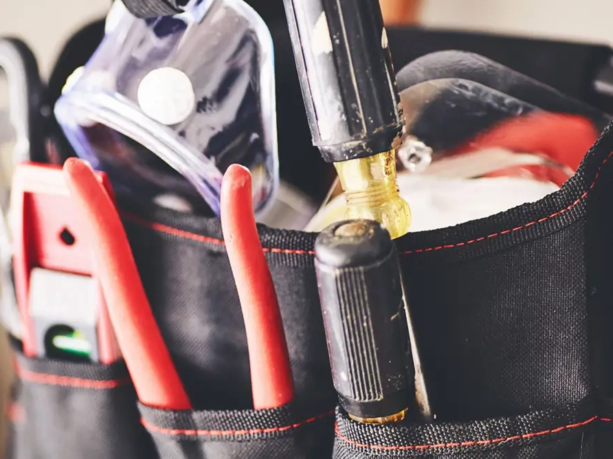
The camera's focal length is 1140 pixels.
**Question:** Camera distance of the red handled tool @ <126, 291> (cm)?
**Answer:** 44.5 centimeters, roughly.

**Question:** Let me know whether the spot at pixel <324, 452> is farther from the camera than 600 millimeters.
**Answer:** No.

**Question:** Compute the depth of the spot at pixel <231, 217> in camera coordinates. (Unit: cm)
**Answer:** It's about 41.4 centimeters away.

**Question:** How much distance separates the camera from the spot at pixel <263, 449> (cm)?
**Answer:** I'd estimate 44.3 centimeters.

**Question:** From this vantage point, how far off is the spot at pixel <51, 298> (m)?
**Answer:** Depth: 0.488 meters.

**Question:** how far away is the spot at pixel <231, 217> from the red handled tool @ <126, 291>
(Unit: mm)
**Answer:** I'd say 58 millimeters.

